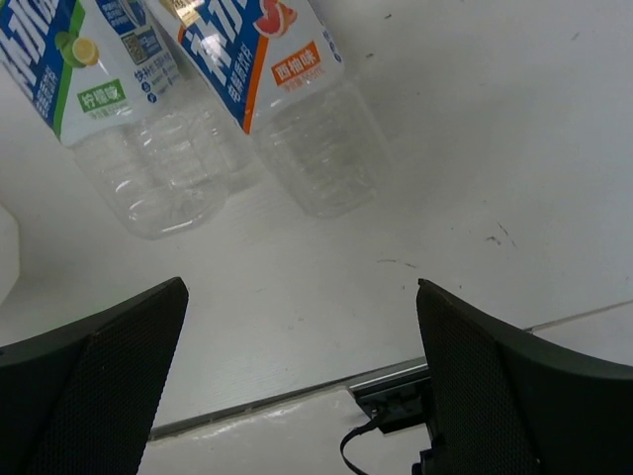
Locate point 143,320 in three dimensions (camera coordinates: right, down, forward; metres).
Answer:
(-0.052, 0.023, 0.115)

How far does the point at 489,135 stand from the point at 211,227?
0.696 ft

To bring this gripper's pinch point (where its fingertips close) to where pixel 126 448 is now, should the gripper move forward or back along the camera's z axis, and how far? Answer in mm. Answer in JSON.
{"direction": "back", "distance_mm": 45}

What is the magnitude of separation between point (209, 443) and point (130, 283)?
28.4 centimetres

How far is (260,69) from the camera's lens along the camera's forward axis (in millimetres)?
170

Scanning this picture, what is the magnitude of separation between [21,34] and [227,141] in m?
0.118

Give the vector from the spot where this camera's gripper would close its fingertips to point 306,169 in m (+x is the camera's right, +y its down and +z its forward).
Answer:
(-0.001, -0.069, 0.124)

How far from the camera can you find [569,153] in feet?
0.887

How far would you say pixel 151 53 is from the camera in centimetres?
19.0

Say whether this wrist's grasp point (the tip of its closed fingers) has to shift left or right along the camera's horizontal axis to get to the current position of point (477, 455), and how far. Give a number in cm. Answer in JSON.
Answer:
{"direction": "right", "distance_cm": 4.5}

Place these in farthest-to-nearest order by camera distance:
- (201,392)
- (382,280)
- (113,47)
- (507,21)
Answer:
(201,392) → (382,280) → (507,21) → (113,47)

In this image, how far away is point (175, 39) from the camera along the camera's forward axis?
0.535ft

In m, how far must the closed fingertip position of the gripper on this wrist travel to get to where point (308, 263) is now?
0.177

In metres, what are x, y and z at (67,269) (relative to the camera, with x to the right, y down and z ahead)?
(-0.211, 0.022, 0.324)

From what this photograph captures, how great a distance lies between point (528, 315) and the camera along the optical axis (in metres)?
0.373

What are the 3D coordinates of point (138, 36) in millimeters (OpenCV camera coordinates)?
(-84, -98, 182)

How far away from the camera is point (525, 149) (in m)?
0.268

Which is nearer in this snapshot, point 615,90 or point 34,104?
point 34,104

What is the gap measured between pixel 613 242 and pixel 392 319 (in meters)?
0.198

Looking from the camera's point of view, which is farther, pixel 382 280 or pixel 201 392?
pixel 201 392

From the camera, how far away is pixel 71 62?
170 millimetres

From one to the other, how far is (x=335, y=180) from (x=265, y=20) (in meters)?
0.135

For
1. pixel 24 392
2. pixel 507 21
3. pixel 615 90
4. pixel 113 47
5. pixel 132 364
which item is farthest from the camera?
pixel 615 90

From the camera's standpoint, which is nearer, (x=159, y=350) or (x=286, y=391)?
(x=159, y=350)

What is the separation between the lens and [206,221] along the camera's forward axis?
0.298 m

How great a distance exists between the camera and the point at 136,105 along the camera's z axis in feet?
0.595

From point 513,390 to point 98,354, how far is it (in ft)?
0.302
